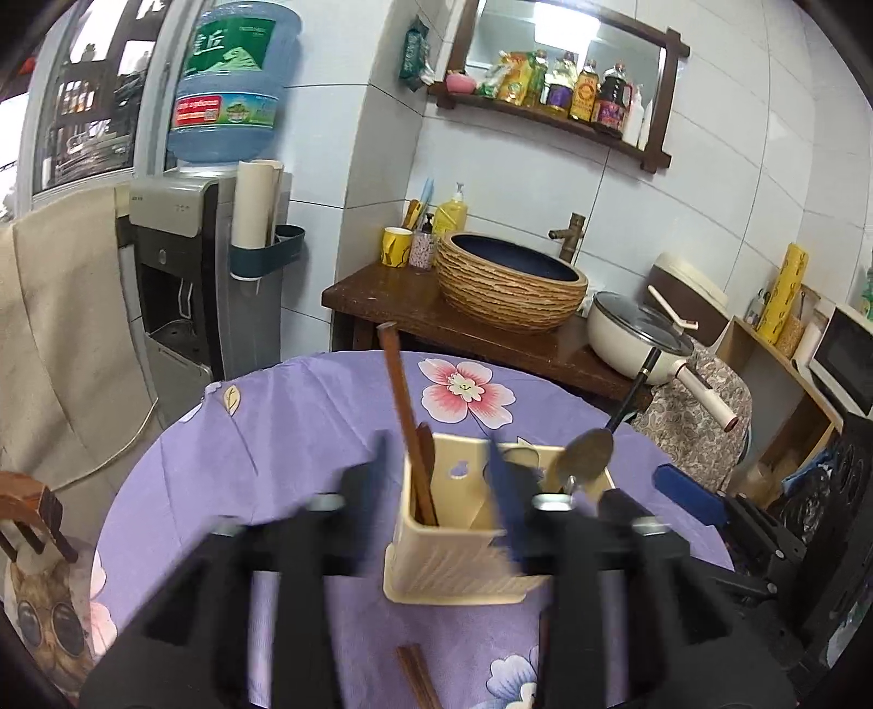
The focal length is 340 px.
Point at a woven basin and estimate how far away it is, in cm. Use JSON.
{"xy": [504, 284], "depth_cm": 64.9}
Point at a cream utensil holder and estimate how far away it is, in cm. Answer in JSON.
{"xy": [456, 562], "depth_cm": 17.4}
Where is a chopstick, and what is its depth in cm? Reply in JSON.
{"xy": [389, 341], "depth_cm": 15.1}
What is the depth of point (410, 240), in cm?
93.5
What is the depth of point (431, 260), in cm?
95.8
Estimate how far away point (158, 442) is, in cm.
27.8
